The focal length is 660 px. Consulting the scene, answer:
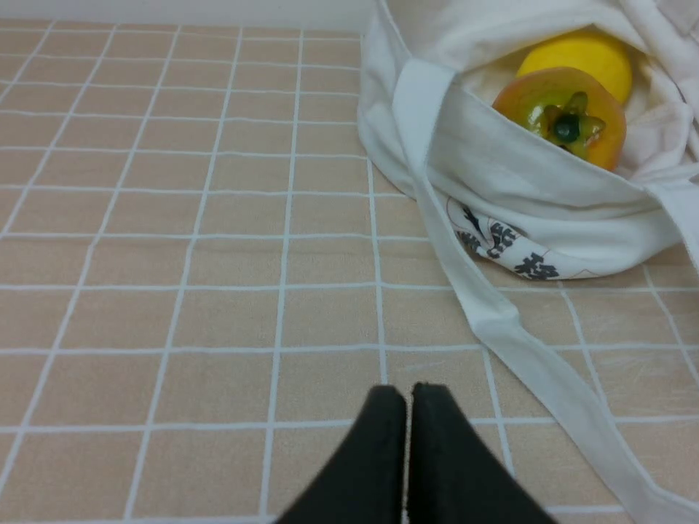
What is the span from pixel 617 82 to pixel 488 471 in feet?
1.173

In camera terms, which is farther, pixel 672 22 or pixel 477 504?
pixel 672 22

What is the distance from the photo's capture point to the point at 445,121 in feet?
1.005

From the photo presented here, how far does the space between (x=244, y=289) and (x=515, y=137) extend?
0.146 m

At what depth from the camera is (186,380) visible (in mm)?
281

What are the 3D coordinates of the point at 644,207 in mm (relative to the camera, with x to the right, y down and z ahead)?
(135, -25, 295)

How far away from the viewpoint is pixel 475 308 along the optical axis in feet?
0.957

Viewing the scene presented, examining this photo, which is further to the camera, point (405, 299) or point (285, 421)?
point (405, 299)

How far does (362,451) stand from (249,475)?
17.3cm

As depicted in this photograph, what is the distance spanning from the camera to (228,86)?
0.462 meters

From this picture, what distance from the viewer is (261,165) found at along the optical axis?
0.396 meters

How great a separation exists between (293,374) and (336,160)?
162 mm

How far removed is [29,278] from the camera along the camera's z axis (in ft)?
1.057

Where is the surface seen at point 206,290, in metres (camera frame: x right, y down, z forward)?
(-0.068, 0.013, 0.320)

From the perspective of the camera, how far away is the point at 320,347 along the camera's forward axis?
295 millimetres

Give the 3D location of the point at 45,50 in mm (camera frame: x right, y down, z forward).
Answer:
(-215, -150, 489)

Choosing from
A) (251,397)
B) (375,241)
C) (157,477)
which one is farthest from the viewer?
(375,241)

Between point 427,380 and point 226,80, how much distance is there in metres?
0.284

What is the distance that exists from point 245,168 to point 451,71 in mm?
155

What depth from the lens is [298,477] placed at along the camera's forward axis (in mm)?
250

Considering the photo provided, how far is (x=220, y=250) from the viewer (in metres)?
0.340

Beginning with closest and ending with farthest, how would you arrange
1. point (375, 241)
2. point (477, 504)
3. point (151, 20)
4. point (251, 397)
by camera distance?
1. point (477, 504)
2. point (251, 397)
3. point (375, 241)
4. point (151, 20)
